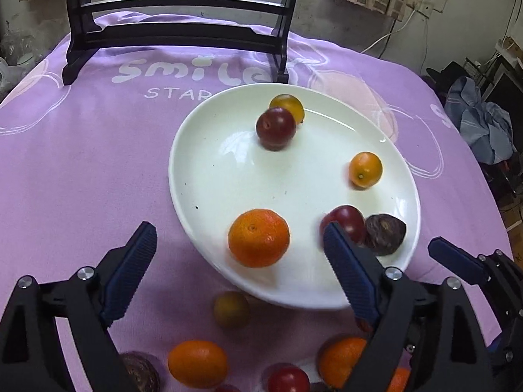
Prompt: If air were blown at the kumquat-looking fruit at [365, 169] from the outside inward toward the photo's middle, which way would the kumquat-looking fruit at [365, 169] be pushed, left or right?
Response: Left

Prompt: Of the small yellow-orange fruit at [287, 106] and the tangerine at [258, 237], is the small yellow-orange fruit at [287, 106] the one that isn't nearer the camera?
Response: Yes

